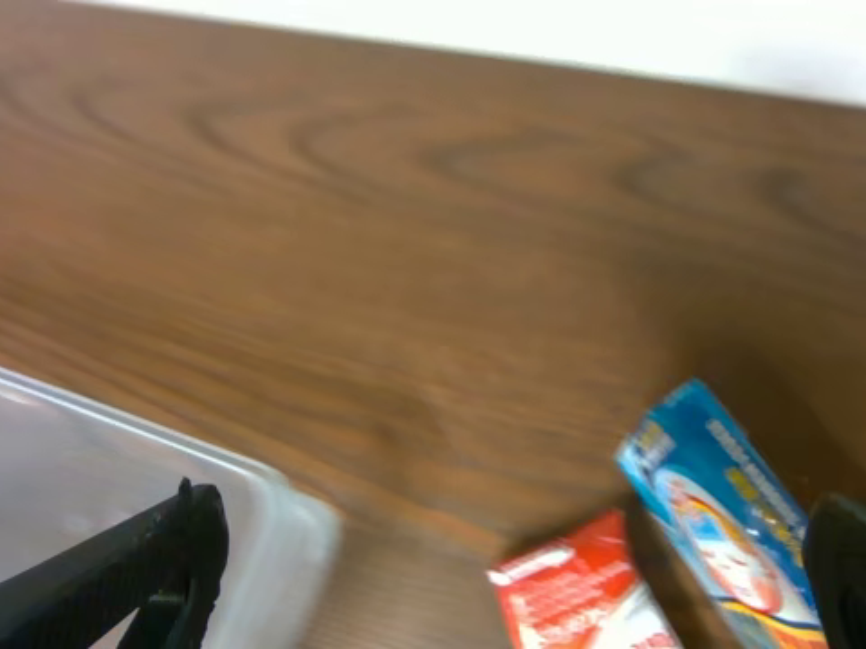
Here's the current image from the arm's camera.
Tell me whether the packet @ (729,516) is left or right of the end effector.
Right.
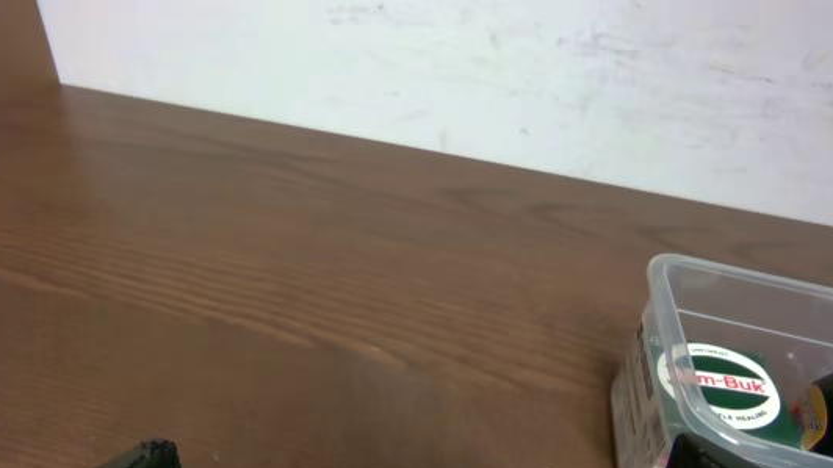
Tell me whether the container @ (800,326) is left or right of the end effector.
Right.
